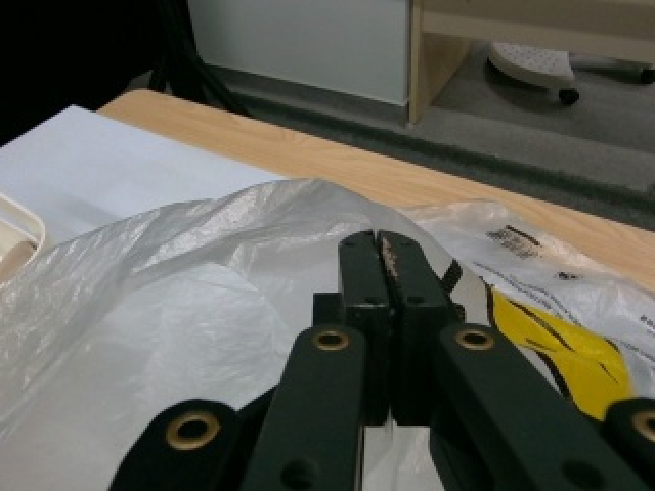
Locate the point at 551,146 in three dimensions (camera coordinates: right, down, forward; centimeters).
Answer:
(71.9, -31.8, 141.1)

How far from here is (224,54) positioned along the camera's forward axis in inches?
71.50

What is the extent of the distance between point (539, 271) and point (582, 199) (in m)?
1.07

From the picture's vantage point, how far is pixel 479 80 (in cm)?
172.7

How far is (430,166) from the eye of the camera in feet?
4.62

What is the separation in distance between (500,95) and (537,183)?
510 millimetres

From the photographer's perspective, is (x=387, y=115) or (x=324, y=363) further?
(x=387, y=115)

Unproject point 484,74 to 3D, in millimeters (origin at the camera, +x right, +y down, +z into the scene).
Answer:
(624, -681, 1755)

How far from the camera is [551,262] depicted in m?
0.34

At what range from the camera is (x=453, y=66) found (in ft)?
5.69

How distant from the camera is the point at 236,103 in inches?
61.44

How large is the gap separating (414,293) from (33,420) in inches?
11.42

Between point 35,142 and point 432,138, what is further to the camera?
point 432,138

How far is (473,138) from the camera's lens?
1.48 meters

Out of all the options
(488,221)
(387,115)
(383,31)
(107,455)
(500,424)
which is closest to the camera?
(500,424)

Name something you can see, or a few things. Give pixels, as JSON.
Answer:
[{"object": "bag", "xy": [154, 307]}]

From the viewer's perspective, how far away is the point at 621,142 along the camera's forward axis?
1391 millimetres

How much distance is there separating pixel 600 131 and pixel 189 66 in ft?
4.51
